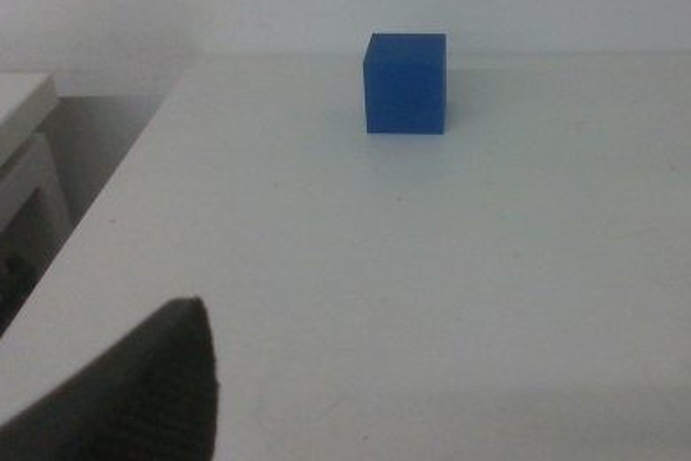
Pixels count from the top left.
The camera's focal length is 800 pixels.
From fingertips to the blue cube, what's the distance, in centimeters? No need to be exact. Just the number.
40
